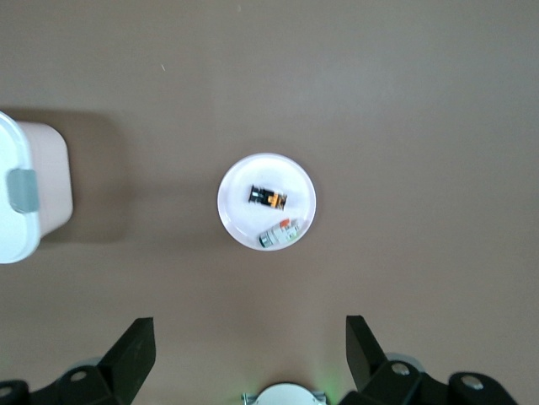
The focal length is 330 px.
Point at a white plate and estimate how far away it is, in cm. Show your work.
Position in the image: (272, 172)
Opposite edges: (217, 202), (315, 202)
Span in pixels = 315 − 217 = 98 px
Real span ≈ 18.5 cm
Distance from the camera = focal length × real span ÷ span in pixels = 330 × 18.5 ÷ 98 = 62.3 cm
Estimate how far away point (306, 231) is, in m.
0.64
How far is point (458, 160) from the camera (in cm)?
60.4
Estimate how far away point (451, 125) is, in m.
0.59
